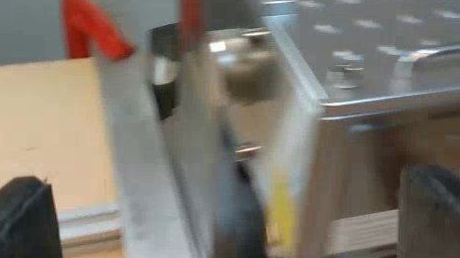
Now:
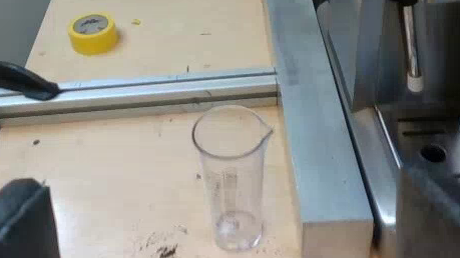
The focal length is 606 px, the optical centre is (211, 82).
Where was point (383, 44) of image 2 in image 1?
[237, 214]
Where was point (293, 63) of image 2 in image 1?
[136, 207]
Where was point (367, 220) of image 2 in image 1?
out of view
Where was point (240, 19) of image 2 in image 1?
[74, 125]
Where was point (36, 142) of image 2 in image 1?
out of view
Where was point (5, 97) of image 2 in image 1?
out of view
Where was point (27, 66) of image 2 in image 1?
out of view
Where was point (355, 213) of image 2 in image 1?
out of view
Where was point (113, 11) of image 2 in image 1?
out of view
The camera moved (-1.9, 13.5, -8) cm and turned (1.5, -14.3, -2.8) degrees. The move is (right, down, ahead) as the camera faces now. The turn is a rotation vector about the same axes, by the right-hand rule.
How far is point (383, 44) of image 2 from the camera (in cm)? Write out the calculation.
In image 1: (237, 214)
Lens distortion: small
Without the rotation = (237, 214) rotated by (-1.5, 14.3, 2.8) degrees = (387, 242)
Shift in y = 242 − 44 = 198 px
Pixels from centre = 242 − 82 = 160 px
Depth = (focal length × move down − pixels from centre × move ahead) / shift = (606 × 13.5 − 160 × (-8)) / 198 = (8181 − (-1280)) / 198 = 9461 / 198 = 47.8 cm
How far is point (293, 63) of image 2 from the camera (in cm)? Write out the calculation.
In image 1: (136, 207)
Lens distortion: small
Without the rotation = (136, 207) rotated by (-1.5, 14.3, 2.8) degrees = (282, 223)
Shift in y = 223 − 63 = 160 px
Pixels from centre = 223 − 82 = 141 px
Depth = (focal length × move down − pixels from centre × move ahead) / shift = (606 × 13.5 − 141 × (-8)) / 160 = (8181 − (-1128)) / 160 = 9309 / 160 = 58.2 cm
